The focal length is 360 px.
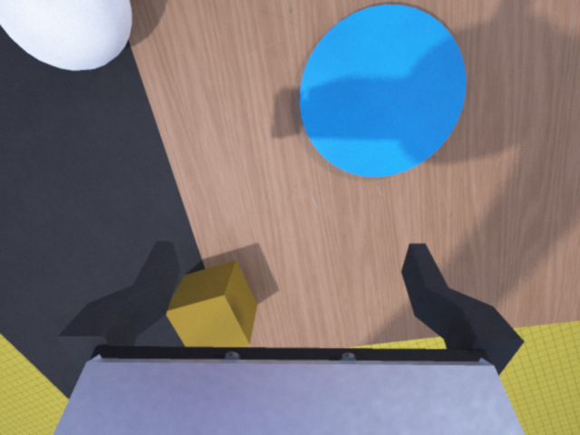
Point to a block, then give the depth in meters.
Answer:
[214,308], 0.231 meters

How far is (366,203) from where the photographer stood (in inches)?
9.55

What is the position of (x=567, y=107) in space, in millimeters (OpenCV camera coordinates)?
(162, -64, 213)

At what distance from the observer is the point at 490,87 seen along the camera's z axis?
8.27 inches

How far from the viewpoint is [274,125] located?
224 mm

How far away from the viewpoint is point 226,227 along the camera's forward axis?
0.833 ft

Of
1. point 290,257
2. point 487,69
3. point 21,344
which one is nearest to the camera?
point 487,69

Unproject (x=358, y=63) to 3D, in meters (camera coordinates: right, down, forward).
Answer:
(0.038, -0.086, 0.204)

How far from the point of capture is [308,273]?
26.7cm

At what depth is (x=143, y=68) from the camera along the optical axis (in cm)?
21.3

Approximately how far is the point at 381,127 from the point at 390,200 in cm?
5.0

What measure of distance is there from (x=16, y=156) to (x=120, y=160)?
0.069 meters

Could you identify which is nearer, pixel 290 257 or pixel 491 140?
pixel 491 140

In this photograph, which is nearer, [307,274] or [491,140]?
[491,140]

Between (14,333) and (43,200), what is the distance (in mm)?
134

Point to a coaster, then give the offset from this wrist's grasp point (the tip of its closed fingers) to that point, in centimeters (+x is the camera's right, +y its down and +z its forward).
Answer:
(382, 91), offset (5.3, -8.9, 5.8)

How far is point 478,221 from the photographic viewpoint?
24.5 centimetres

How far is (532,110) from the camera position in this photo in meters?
0.214

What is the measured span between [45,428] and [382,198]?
2149 mm

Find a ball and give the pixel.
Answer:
(69, 30)
